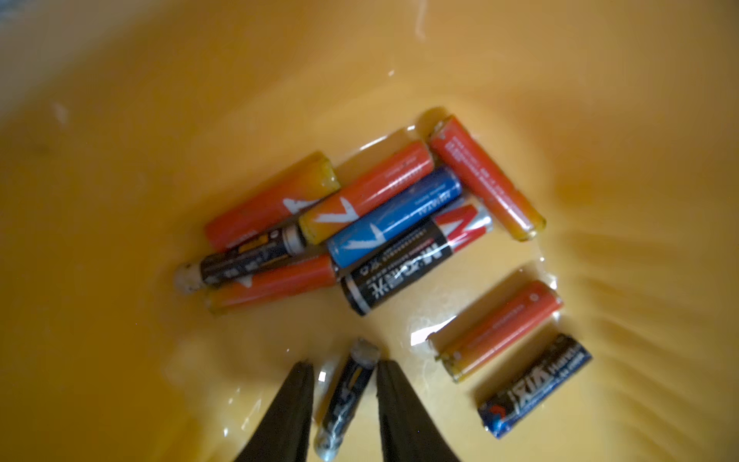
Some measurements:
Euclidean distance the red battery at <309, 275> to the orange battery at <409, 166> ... 0.043 m
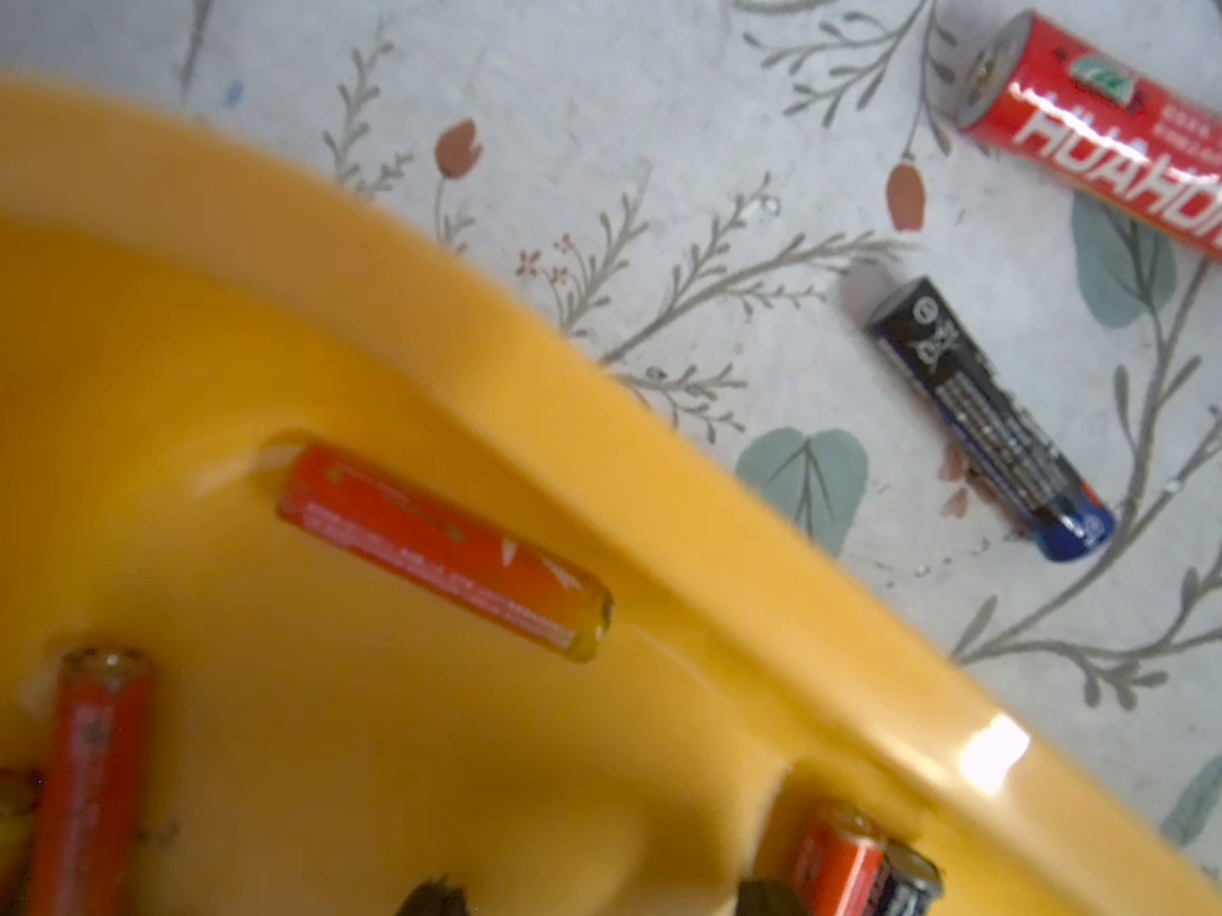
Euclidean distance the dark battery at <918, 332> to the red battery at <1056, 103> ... 0.030 m
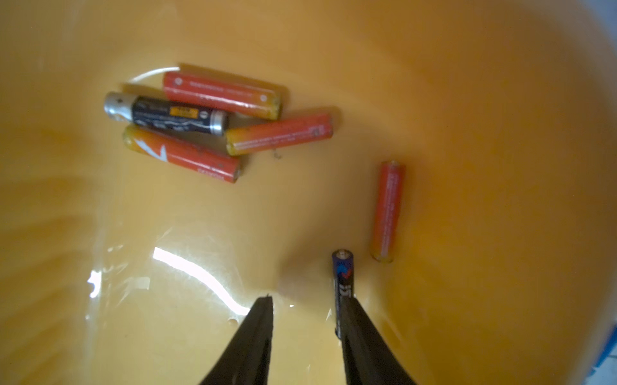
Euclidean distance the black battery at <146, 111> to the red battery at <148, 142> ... 0.011 m
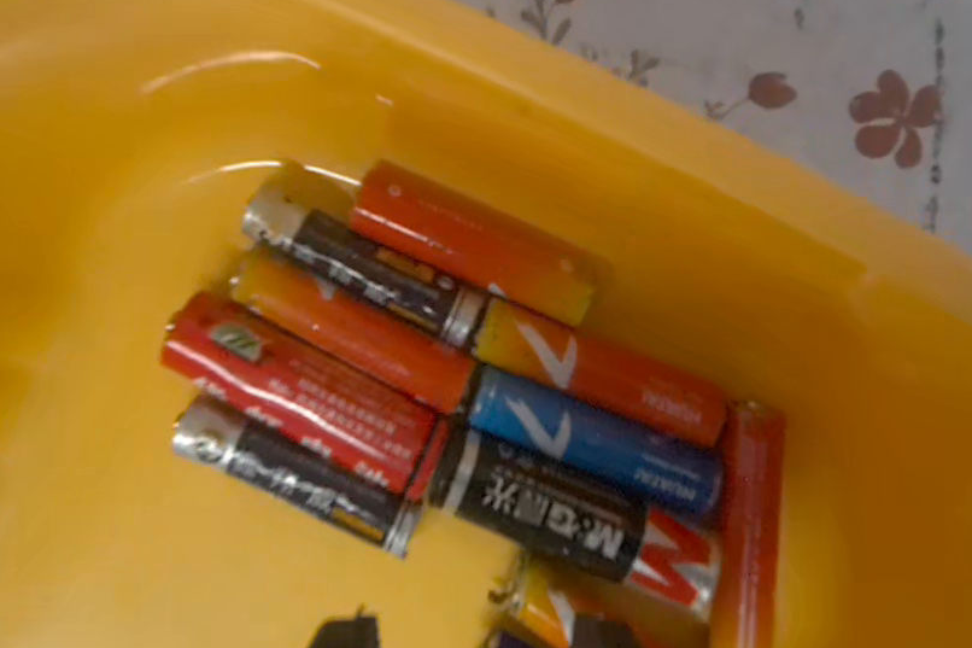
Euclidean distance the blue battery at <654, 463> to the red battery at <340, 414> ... 0.053 m
